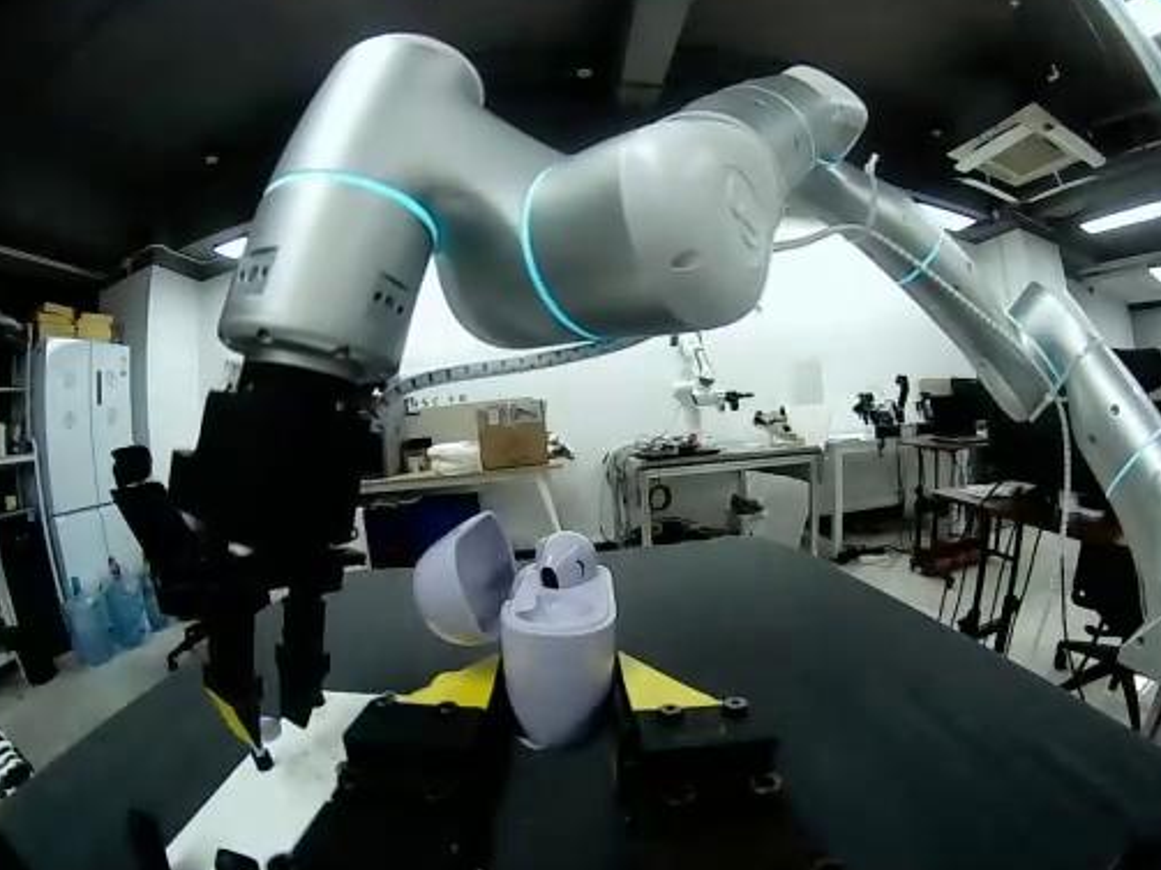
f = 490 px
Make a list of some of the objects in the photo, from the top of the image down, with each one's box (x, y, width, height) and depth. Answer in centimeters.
cardboard box: [478, 397, 71, 74], 244.1 cm
white workbench: [626, 443, 198, 111], 220.3 cm
white workbench: [360, 462, 201, 69], 256.9 cm

